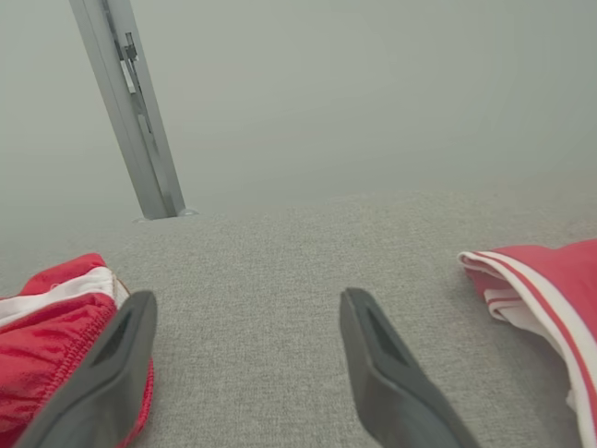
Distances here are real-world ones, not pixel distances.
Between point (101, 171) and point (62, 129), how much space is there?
0.080m

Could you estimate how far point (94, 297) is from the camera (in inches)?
7.50

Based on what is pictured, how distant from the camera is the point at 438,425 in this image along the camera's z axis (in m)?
0.071

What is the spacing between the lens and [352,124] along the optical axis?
65.8 centimetres

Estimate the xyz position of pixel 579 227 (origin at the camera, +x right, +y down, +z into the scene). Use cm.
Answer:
(17.5, 0.3, 30.7)

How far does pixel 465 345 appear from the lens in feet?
0.733

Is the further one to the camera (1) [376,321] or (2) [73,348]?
(2) [73,348]

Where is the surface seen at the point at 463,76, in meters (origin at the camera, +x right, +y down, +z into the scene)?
(0.210, -0.190, 0.631)

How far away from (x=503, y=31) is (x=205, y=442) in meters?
0.609

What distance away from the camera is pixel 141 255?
34.3cm

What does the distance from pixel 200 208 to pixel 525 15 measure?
0.496 m

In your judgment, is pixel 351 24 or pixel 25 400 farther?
pixel 351 24

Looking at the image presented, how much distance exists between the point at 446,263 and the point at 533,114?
0.460 metres

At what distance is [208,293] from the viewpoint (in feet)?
0.924

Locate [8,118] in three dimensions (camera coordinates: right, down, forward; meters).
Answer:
(-0.427, -0.158, 0.637)

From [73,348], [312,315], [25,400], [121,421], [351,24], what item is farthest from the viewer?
[351,24]

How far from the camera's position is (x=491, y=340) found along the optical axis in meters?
0.225

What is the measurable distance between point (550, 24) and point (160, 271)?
1.853 feet

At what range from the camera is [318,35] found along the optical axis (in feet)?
1.994

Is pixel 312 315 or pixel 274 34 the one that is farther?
pixel 274 34

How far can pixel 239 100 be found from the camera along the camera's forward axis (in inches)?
25.34

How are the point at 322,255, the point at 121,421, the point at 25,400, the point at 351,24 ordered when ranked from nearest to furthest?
the point at 121,421 < the point at 25,400 < the point at 322,255 < the point at 351,24

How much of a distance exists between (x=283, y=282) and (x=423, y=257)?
8.9 cm
